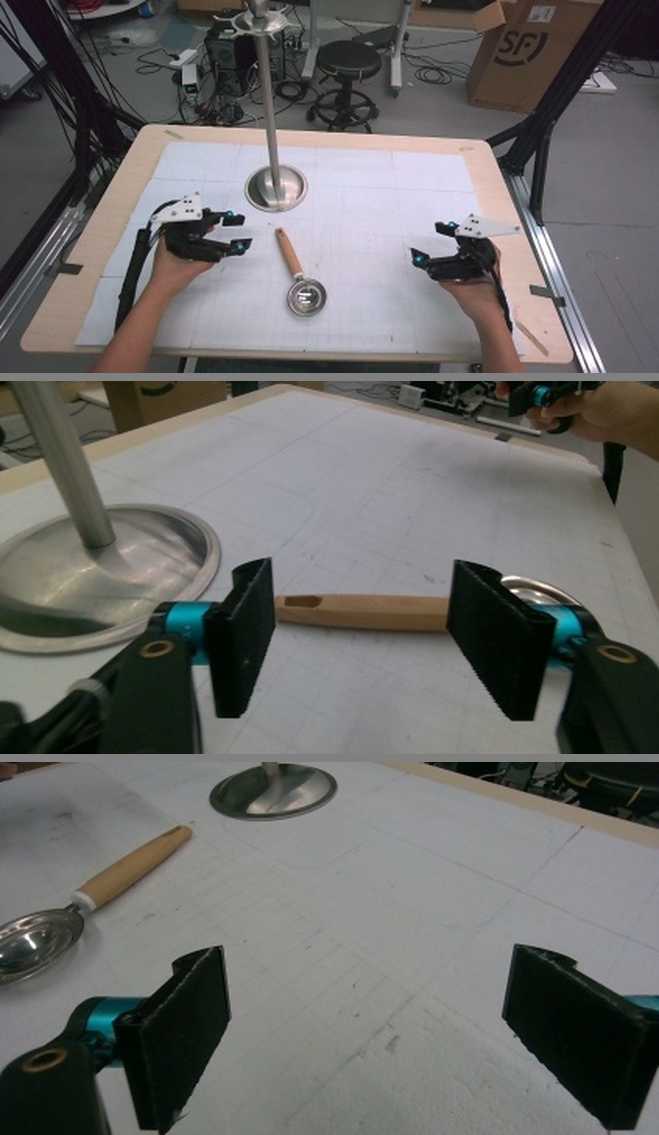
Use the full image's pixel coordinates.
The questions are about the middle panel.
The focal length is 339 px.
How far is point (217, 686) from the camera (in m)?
0.077
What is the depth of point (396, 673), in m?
0.188
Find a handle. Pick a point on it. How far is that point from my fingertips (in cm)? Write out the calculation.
Where the fingertips would meet: at (358, 590), depth ≈ 11.4 cm
Handle: at (366, 612), depth ≈ 20.0 cm
Forward = object depth - fingertip depth = 20.0 - 11.4 = 8.6 cm
Right of the fingertips ≈ 1.2 cm
Down from the fingertips ≈ 1.9 cm
Straight-line distance = √(forward² + right² + down²) = √(8.6² + 1.2² + 1.9²) = 8.9 cm
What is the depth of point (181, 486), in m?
0.317
